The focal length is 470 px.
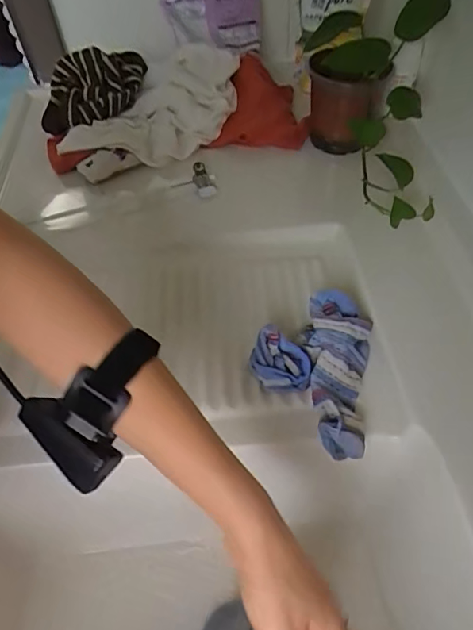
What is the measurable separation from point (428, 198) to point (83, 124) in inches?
19.15

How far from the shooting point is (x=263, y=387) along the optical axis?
44.3 cm

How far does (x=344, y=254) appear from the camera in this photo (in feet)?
2.067

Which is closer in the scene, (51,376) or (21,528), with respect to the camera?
(51,376)

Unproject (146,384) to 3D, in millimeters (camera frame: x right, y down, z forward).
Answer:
(-53, 41, 279)

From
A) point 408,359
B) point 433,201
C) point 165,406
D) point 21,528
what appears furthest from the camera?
point 408,359

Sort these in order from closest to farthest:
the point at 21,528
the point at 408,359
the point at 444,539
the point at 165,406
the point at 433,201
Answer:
the point at 165,406
the point at 444,539
the point at 21,528
the point at 433,201
the point at 408,359

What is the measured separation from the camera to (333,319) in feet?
1.551

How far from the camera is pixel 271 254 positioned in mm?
602

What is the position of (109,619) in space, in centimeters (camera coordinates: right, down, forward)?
(-12.9, 31.1, 48.4)

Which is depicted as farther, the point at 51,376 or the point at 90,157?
the point at 90,157

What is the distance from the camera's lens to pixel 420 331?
721mm

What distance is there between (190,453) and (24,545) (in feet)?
1.059

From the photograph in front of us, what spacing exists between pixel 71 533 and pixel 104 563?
0.048 m

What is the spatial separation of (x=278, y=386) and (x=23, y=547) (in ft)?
1.037

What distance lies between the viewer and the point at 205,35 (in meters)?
0.862

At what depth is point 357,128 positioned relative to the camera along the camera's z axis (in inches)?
26.55

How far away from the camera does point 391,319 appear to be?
27.85 inches

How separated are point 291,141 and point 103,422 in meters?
0.740

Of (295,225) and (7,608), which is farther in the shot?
(295,225)

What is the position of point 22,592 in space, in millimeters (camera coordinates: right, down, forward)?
(-216, 281, 479)

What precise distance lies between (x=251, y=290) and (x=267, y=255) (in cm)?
6.0

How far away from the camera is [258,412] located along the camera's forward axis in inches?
17.51
